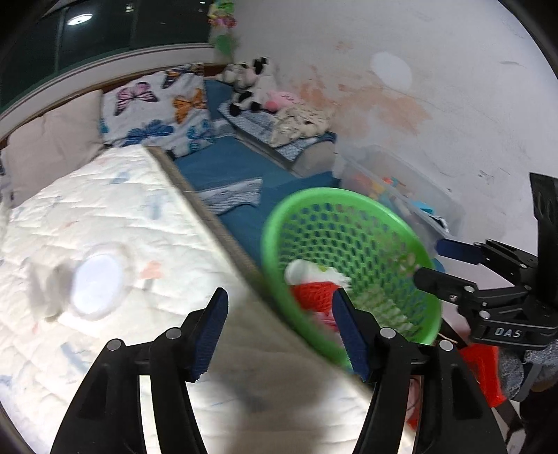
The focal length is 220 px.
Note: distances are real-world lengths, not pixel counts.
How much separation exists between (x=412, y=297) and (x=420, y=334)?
3.59 inches

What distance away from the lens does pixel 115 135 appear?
670 mm

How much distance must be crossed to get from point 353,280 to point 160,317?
1.207ft

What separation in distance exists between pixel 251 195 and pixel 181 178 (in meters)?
0.445

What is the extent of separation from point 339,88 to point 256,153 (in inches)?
20.80

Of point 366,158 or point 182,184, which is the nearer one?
point 182,184

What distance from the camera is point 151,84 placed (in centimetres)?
66.9

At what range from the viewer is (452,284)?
11.1cm

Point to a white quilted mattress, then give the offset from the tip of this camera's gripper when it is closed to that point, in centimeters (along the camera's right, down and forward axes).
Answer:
[115, 224], offset (-20.9, -5.2, 8.8)

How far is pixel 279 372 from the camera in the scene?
0.489 ft

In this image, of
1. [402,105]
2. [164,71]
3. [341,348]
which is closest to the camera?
[341,348]

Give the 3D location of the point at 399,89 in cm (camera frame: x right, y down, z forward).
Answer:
(46.9, -57.0, 58.2)

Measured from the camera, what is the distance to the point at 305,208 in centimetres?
30.9

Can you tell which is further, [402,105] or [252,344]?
[402,105]

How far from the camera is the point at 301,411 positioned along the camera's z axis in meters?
0.128

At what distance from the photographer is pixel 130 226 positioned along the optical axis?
22.2cm

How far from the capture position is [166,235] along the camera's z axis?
223mm

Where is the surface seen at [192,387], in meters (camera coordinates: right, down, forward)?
(-0.067, 0.117, 0.127)
